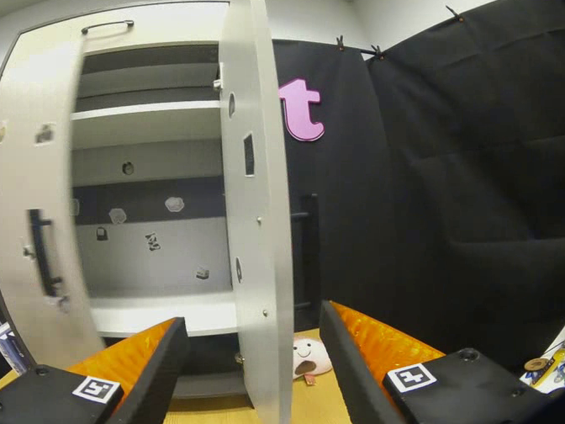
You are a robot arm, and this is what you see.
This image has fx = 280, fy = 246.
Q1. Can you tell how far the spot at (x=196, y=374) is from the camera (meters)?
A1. 0.269 meters

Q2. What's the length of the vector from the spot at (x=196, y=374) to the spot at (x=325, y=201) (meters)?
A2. 0.354 meters

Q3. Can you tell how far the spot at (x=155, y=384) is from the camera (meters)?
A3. 0.070 meters

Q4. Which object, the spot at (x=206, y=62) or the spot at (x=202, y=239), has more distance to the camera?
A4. the spot at (x=202, y=239)

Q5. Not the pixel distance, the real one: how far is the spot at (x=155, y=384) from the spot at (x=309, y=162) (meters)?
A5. 0.410 meters

